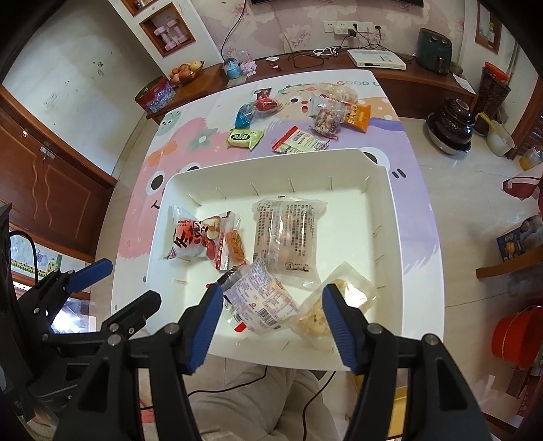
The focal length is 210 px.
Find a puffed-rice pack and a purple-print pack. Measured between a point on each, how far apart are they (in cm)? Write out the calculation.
Puffed-rice pack: at (314, 321), depth: about 23.0 cm
Purple-print pack: at (261, 300), depth: about 23.2 cm
Offset across the image: about 6.9 cm
Depth offset = 23.2 - 23.0 = 0.2 cm
Total distance = sqrt(offset across the image^2 + depth offset^2) = sqrt(6.9^2 + 0.2^2) = 6.9 cm
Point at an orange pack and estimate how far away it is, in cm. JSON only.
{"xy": [356, 117], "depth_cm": 31.1}
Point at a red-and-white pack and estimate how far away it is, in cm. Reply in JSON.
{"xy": [191, 239], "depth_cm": 27.5}
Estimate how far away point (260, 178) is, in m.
0.30
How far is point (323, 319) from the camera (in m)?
0.23
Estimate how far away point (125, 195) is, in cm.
156.8
